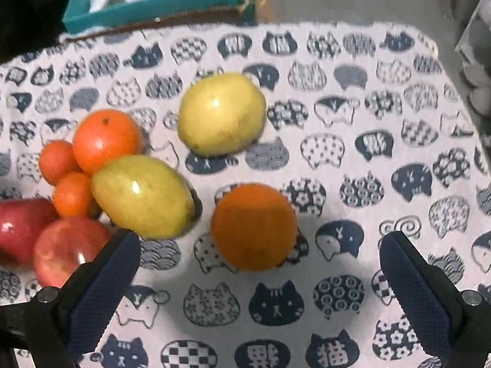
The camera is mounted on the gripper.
<question>gripper aperture needed for the yellow fruit at pixel (x=222, y=114), in centimetres? Number only.</question>
<answer>7.4</answer>
<question>the orange at pixel (x=254, y=221) broader than 3.5 centimetres
Answer yes or no.</question>
<answer>Yes</answer>
<question>Which of these is closer to the viewer: the orange at pixel (x=254, y=221) or the teal box at pixel (x=77, y=18)?</question>
<answer>orange</answer>
